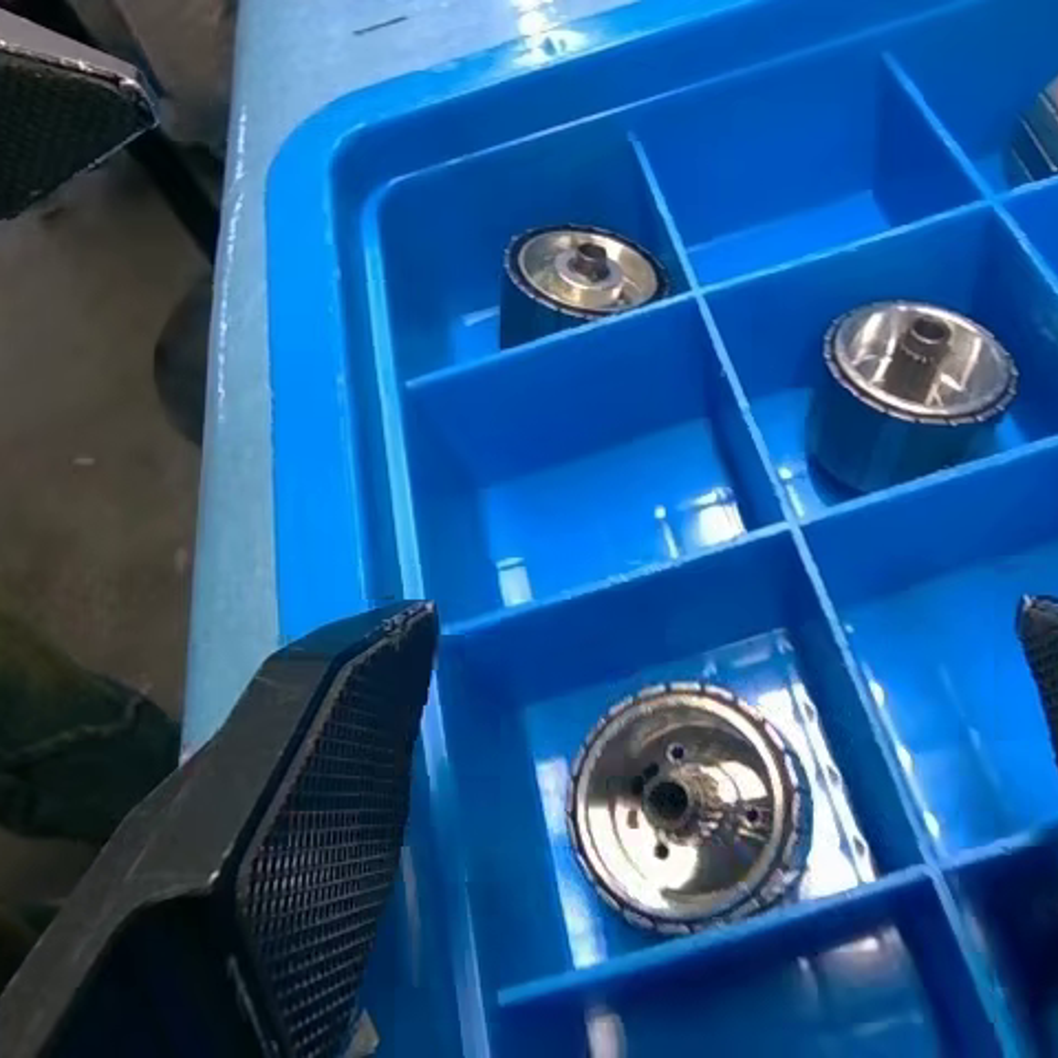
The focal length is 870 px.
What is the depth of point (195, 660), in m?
0.182
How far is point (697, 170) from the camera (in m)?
0.188
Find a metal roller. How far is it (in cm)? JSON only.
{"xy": [918, 384], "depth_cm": 15.3}
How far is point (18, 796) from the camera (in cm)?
76.0
